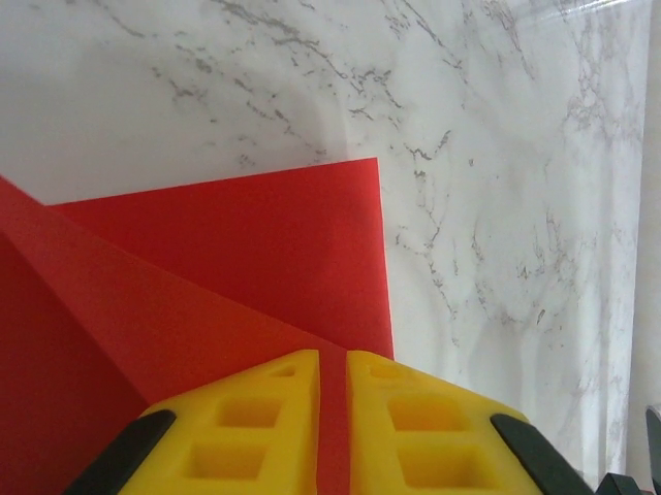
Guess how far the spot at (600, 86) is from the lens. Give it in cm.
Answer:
Around 33.0 cm.
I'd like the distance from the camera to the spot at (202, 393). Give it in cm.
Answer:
Estimated at 6.9 cm.
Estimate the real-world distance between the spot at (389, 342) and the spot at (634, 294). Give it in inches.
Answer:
roughly 22.5 in
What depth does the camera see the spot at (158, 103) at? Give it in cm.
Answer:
Its depth is about 7.1 cm.
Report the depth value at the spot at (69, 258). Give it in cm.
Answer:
Maybe 6.1 cm.
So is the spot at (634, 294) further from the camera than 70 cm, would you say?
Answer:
Nope
